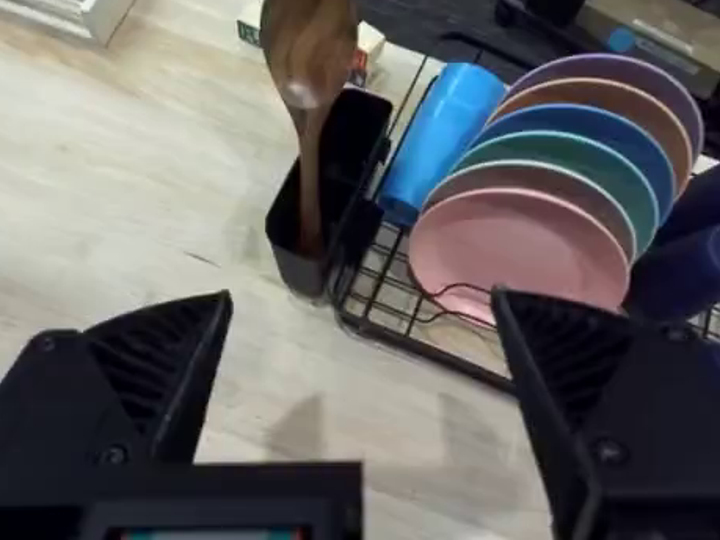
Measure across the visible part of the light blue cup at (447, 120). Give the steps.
Physical span ≈ 16.3 cm
Edges: (386, 214), (483, 68)
Apparent span = sqrt((483 - 386)^2 + (214 - 68)^2) = 175 px
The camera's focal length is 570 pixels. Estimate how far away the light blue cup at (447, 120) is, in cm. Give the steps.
Distance from the camera = focal length * physical span / apparent span = 570 * 16.3 / 175 = 53.1 cm
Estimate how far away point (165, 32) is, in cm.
62.2
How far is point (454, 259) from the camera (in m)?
0.503
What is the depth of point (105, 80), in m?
0.592
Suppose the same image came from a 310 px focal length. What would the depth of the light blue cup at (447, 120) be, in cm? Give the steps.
Distance from the camera = focal length * physical span / apparent span = 310 * 16.3 / 175 = 28.9 cm
